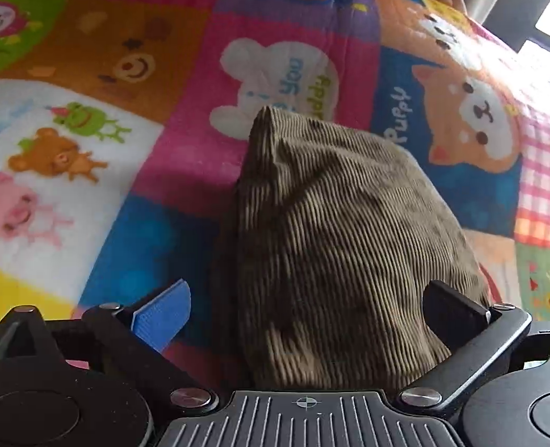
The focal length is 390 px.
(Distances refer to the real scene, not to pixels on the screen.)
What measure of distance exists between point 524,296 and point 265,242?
0.322m

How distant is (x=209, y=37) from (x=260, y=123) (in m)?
0.187

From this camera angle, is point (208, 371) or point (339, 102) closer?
point (208, 371)

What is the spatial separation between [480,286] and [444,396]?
22.7cm

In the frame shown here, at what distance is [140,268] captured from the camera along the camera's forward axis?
0.700 feet

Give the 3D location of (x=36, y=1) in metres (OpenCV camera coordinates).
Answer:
(-0.315, -0.273, 0.375)

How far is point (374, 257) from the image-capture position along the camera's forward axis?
0.711 feet

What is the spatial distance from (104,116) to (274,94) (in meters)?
0.178

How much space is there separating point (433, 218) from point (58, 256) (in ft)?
0.808

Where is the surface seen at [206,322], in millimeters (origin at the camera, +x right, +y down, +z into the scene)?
(-37, 54, 208)

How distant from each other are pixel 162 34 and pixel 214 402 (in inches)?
16.46

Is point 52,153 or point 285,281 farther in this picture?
point 52,153

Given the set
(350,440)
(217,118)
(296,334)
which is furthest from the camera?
(217,118)

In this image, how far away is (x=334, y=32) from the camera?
40.3cm

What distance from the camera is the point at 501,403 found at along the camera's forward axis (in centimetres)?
5.6

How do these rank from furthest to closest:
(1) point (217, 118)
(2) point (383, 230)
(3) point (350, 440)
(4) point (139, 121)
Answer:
(1) point (217, 118)
(4) point (139, 121)
(2) point (383, 230)
(3) point (350, 440)

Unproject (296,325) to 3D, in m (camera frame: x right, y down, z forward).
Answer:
(0.010, 0.051, 0.191)

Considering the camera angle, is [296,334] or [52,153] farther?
[52,153]

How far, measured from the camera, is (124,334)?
0.083 m

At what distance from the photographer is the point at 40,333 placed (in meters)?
0.077

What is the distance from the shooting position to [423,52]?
41.3 cm

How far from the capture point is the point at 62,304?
173mm

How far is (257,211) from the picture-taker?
0.239 m
